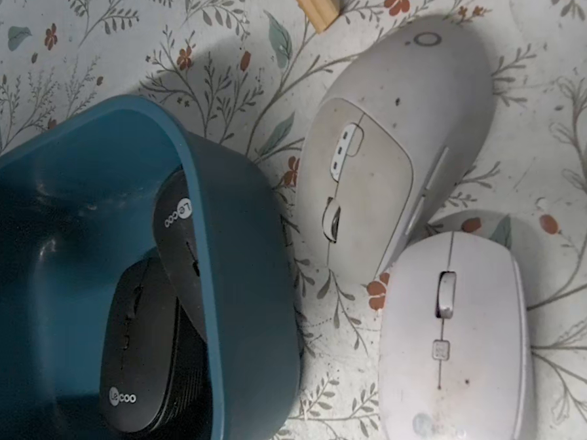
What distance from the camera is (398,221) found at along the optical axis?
6.41 inches

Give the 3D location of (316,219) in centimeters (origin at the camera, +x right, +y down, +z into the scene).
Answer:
(1.2, 0.0, 19.4)

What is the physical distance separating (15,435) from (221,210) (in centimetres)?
24.0

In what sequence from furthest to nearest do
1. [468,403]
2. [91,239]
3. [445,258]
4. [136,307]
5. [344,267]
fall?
[91,239] → [136,307] → [344,267] → [445,258] → [468,403]

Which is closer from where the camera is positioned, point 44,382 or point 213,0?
point 213,0

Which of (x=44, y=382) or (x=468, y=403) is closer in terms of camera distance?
(x=468, y=403)

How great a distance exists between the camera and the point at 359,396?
20.2cm

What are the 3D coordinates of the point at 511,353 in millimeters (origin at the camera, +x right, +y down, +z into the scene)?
(76, 44, 139)

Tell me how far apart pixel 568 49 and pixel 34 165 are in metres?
0.256

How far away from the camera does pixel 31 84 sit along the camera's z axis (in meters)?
0.388

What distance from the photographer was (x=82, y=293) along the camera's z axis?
33.3 centimetres

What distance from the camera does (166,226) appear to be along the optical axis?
0.238 m

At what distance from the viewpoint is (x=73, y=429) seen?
1.068ft

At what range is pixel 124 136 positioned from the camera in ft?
0.765

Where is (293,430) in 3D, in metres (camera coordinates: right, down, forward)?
(0.002, 0.100, 0.225)

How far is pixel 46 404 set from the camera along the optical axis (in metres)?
0.340

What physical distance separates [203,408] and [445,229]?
0.166 m

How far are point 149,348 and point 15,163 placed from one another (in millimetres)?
107

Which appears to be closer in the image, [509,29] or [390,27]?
[509,29]

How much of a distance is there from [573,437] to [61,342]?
327 millimetres

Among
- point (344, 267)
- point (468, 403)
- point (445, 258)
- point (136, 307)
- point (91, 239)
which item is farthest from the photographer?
point (91, 239)

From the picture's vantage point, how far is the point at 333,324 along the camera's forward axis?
0.702 ft

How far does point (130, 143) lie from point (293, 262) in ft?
0.307
